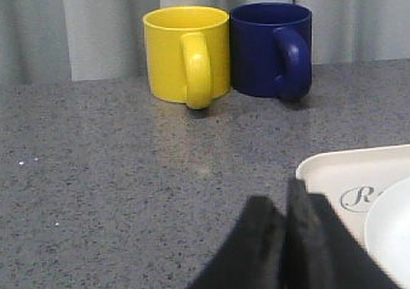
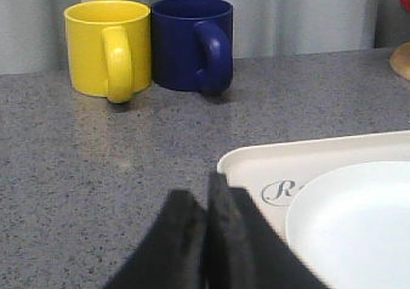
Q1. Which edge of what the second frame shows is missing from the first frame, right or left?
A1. right

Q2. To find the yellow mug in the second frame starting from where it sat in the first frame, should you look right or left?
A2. left

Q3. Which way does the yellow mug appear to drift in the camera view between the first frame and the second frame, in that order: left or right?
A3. left

